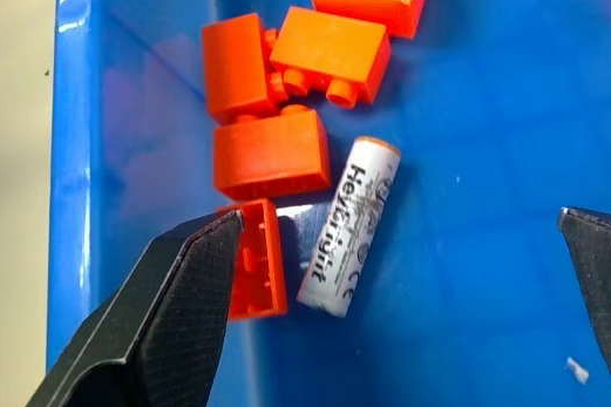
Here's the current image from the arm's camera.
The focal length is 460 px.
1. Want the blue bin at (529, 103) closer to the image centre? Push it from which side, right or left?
right
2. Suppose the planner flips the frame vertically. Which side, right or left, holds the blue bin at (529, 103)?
right
